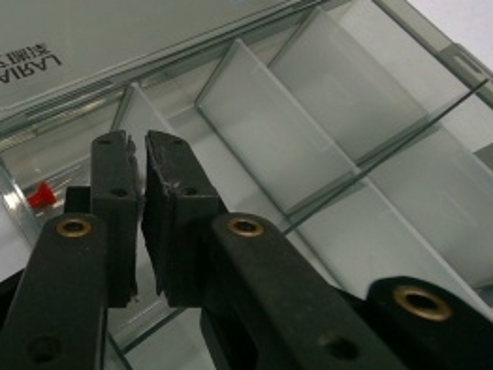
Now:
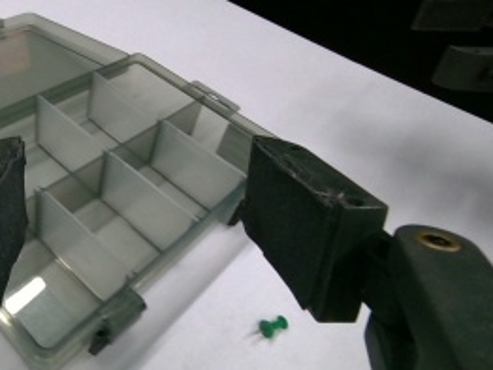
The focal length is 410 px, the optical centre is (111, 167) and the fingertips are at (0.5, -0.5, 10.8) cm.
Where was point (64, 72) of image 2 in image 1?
out of view
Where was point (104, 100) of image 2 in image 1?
[314, 53]
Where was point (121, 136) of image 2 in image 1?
[332, 121]
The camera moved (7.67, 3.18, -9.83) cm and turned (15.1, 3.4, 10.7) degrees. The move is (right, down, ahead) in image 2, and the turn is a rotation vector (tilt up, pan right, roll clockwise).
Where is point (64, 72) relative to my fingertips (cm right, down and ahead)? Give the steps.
In image 1: out of view, so can't triangulate
Depth ≈ 34.3 cm
Right of the camera = (x − centre x) × depth ÷ focal length = (64 − 111) × 34.3 ÷ 410 = -3.9 cm
Down from the camera = (y − centre y) × depth ÷ focal length = (72 − 167) × 34.3 ÷ 410 = -7.9 cm
Offset = (right, down, depth) − fingertips = (-3.9, -7.9, 34.3) − (0.5, -0.5, 10.8) = (-4.4, -7.4, 23.5) cm
Would closing now pinch that exact spot? no
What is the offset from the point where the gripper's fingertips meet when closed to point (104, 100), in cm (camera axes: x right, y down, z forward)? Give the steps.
In image 1: (314, 53)
Lens distortion: small
Corrected for the turn = (314, 53) rotated by (-15.1, -3.4, -10.7) degrees = (263, 134)
Shift in x = 263 − 104 = 159 px
Pixels from centre = 263 − 111 = 152 px
Depth = (focal length × move right − pixels from centre × move ahead) ÷ shift = (410 × 7.67 − 152 × (-9.83)) ÷ 159 = (3144.7 − (-1494.16)) ÷ 159 = 4638.86 ÷ 159 = 29.2 cm
Right of the camera = (x − centre x) × depth ÷ focal length = (104 − 111) × 29.2 ÷ 410 = -0.5 cm
Down from the camera = (y − centre y) × depth ÷ focal length = (100 − 167) × 29.2 ÷ 410 = -4.8 cm
Offset = (right, down, depth) − fingertips = (-0.5, -4.8, 29.2) − (0.5, -0.5, 10.8) = (-1.0, -4.3, 18.4) cm
Would closing now pinch that exact spot? no
